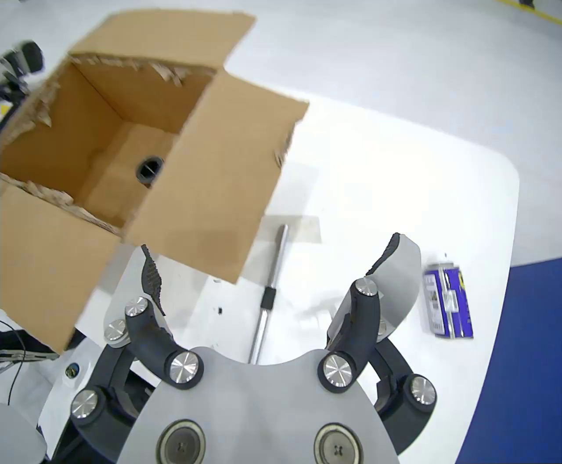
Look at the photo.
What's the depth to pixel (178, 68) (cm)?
around 27 centimeters
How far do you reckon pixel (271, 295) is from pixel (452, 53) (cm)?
around 204 centimeters
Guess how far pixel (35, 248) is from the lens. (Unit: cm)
around 20 centimeters
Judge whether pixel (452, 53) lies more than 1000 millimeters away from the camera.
yes
